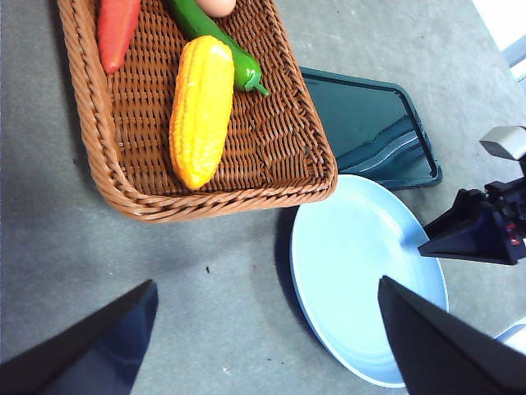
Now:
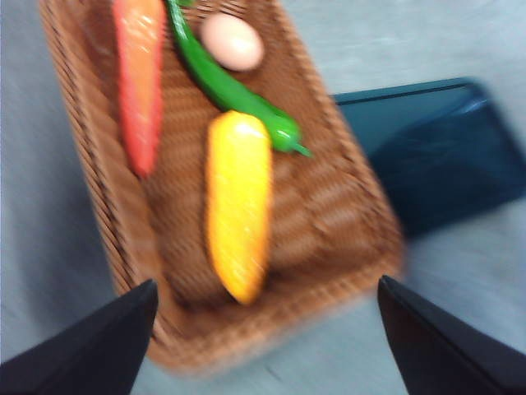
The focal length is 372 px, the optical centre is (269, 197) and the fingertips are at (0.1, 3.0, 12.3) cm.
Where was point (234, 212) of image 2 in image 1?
[200, 114]
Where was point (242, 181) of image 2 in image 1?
[210, 91]
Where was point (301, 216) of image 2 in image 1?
[251, 149]
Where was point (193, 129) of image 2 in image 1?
[164, 52]
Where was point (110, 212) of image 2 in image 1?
[87, 79]
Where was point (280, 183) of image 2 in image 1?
[237, 118]
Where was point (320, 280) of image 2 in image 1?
[268, 188]
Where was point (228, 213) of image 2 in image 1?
[195, 114]
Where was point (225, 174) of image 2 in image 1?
[196, 82]
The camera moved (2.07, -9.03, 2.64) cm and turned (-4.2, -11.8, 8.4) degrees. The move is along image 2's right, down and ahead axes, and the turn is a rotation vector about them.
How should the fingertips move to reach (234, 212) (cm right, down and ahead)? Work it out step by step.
In image 1: (200, 114)
Lens distortion: small
Corrected for the turn = (200, 114) rotated by (4.2, 11.8, -8.4) degrees = (263, 92)
Parallax in y = 92 - 212 = -120 px
Pixels from centre = 92 - 197 = -105 px
Depth = (focal length * move down - pixels from centre * move ahead) / parallax = (372 * (-9.03) - (-105) * 2.64) / (-120) = (-3359.16 - (-277.2)) / (-120) = -3081.96 / (-120) = 25.7 cm
Right of the camera = (x - centre x) * depth / focal length = (234 - 269) * 25.7 / 372 = -2.4 cm
Down from the camera = (y - centre y) * depth / focal length = (212 - 197) * 25.7 / 372 = 1.0 cm
From the fingertips = (right, down, depth) - fingertips = (-2.4, 1.0, 25.7) - (0.1, 3.0, 12.3) = (-2.5, -2.0, 13.4) cm
Would closing now pinch that exact spot? no
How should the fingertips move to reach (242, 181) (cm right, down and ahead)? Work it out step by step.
In image 1: (210, 91)
Lens distortion: small
Corrected for the turn = (210, 91) rotated by (4.2, 11.8, -8.4) degrees = (269, 67)
Parallax in y = 67 - 181 = -114 px
Pixels from centre = 67 - 197 = -130 px
Depth = (focal length * move down - pixels from centre * move ahead) / parallax = (372 * (-9.03) - (-130) * 2.64) / (-114) = (-3359.16 - (-343.2)) / (-114) = -3015.96 / (-114) = 26.5 cm
Right of the camera = (x - centre x) * depth / focal length = (242 - 269) * 26.5 / 372 = -1.9 cm
Down from the camera = (y - centre y) * depth / focal length = (181 - 197) * 26.5 / 372 = -1.1 cm
From the fingertips = (right, down, depth) - fingertips = (-1.9, -1.1, 26.5) - (0.1, 3.0, 12.3) = (-2.0, -4.1, 14.2) cm
Would closing now pinch that exact spot? no
